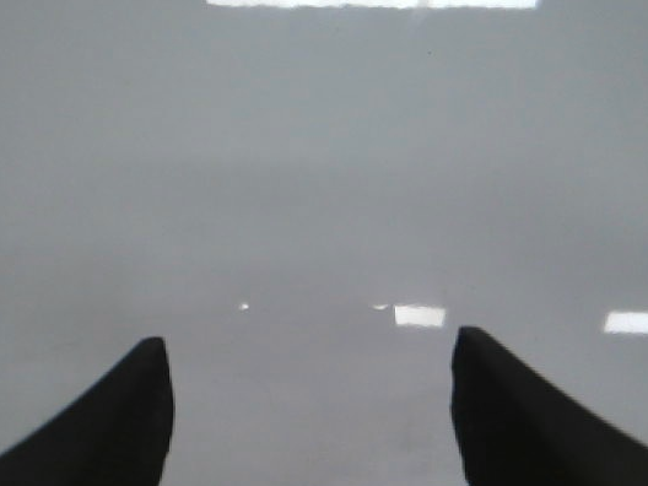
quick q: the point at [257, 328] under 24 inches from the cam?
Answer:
yep
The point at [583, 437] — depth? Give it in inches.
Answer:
Around 3.1 inches.
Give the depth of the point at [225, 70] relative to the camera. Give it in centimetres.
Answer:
Around 30.0 centimetres.
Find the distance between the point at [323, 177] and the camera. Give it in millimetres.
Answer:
Close to 303 millimetres.
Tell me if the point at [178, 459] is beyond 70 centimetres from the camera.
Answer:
nope
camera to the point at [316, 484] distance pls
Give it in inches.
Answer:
It's 12.0 inches away.
